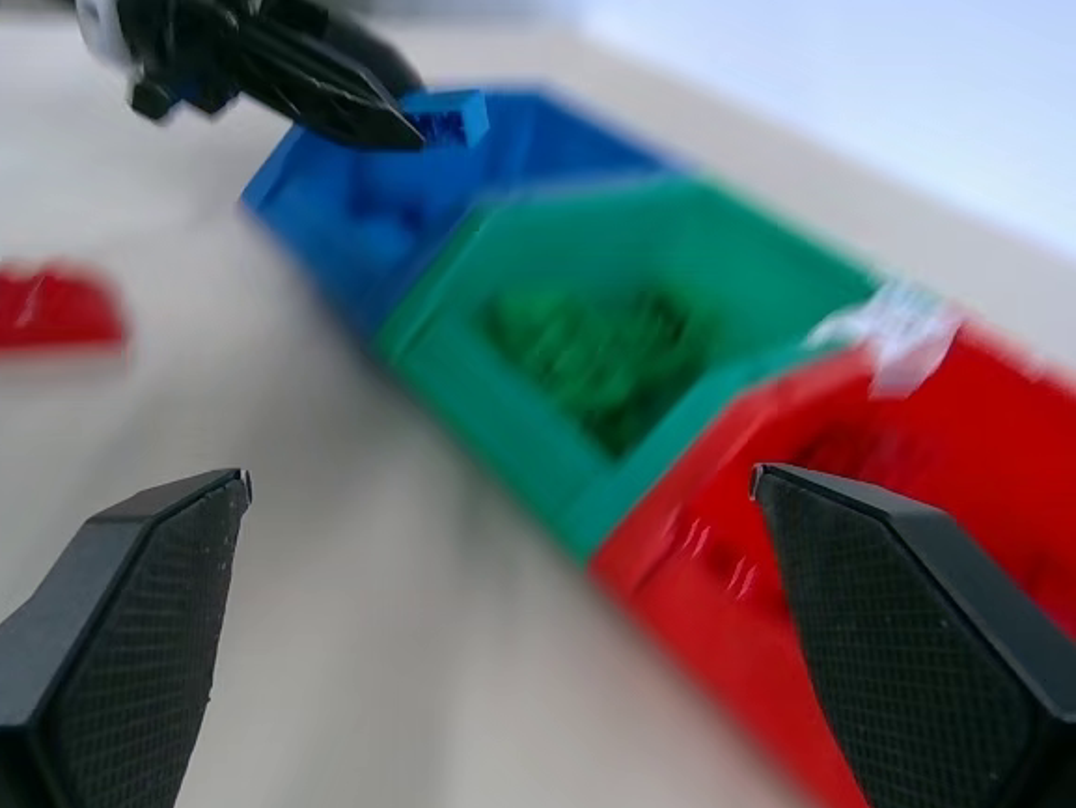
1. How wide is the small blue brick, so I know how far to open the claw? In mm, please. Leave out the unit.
17
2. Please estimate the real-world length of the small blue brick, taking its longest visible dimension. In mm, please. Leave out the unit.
26
